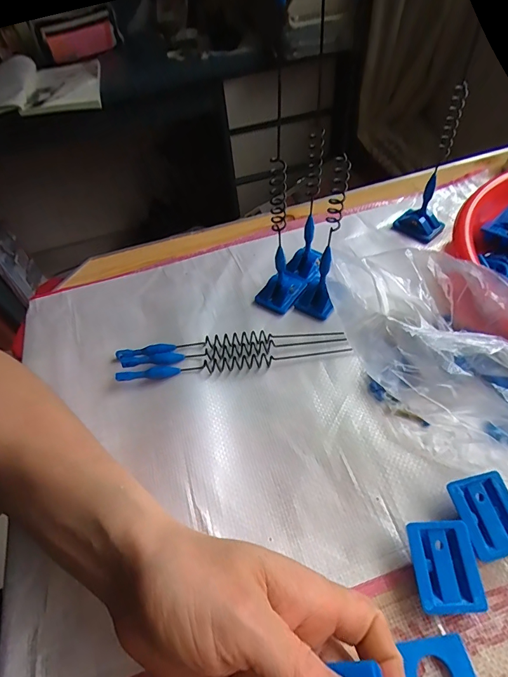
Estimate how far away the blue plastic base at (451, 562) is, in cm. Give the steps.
Edges: (436, 521), (456, 614)
Actual size ~ 5.5 cm
Size in pixels = sqrt((456 - 436)**2 + (614 - 521)**2) = 95 px
Focal length ~ 390 px
Depth = focal length * actual size / size in pixels = 390 * 5.5 / 95 = 22.6 cm
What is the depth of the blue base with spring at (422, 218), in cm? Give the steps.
Edges: (467, 82), (398, 232)
Actual size ~ 15.8 cm
Size in pixels = sqrt((467 - 398)**2 + (232 - 82)**2) = 165 px
Depth = focal length * actual size / size in pixels = 390 * 15.8 / 165 = 37.3 cm
